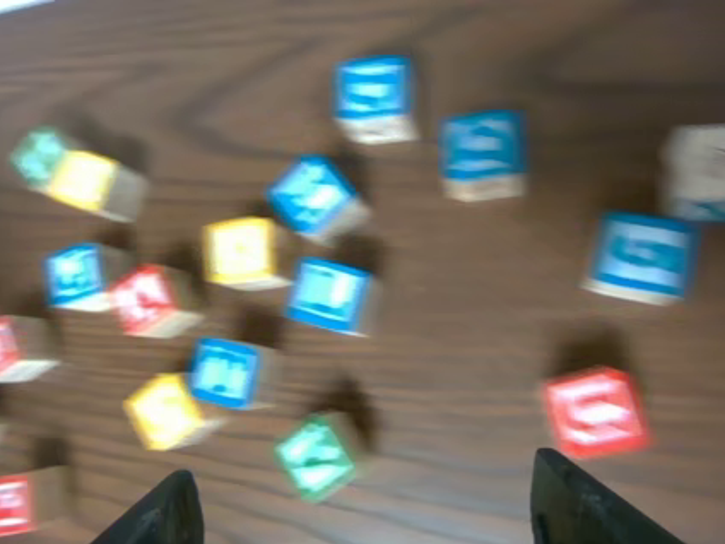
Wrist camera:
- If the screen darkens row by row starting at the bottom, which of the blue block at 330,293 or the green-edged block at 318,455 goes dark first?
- the green-edged block
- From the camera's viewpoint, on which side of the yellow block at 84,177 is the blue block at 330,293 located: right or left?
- right
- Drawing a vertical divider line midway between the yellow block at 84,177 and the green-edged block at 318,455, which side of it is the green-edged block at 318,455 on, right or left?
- right
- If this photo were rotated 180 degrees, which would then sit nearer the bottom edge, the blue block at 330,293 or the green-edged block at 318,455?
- the blue block
